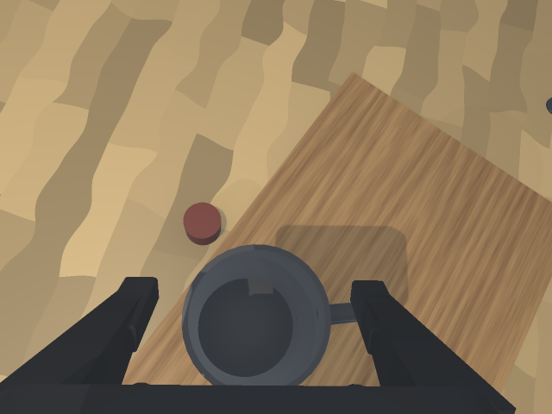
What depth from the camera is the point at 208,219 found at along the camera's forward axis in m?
0.30

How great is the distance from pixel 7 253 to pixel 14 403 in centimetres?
29.0

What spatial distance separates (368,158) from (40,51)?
0.29 m

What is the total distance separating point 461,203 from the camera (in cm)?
35.9

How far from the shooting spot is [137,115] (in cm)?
34.8

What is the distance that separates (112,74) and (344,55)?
20.6 centimetres

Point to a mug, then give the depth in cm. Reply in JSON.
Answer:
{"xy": [259, 318], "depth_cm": 30.5}

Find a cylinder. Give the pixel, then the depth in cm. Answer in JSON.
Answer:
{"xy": [202, 223], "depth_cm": 30.4}

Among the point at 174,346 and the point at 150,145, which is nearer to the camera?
the point at 174,346

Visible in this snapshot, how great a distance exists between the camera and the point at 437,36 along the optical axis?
413mm

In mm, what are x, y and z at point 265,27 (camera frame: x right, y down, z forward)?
(-10, -166, 391)

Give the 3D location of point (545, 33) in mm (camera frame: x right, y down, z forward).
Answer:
(275, -177, 432)

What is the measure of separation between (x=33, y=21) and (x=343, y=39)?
27.3 centimetres

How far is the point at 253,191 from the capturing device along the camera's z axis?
34.0 centimetres

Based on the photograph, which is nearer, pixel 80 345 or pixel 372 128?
pixel 80 345

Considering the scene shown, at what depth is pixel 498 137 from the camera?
0.39m

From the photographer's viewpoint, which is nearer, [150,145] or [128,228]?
[128,228]

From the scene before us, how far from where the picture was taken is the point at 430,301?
32.9cm

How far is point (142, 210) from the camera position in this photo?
32.4cm
